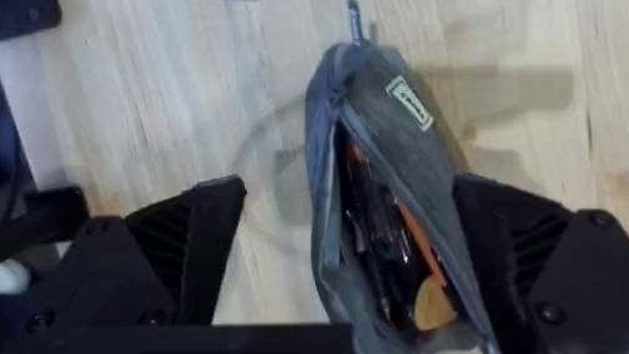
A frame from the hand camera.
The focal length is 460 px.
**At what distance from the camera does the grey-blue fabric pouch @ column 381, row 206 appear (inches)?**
12.9

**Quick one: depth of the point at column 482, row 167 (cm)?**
33.9

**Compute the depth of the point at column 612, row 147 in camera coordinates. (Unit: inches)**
12.6

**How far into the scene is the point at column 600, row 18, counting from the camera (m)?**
0.300

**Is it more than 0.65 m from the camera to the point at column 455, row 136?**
No.

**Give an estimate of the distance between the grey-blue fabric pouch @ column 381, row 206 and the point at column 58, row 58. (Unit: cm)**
28.4

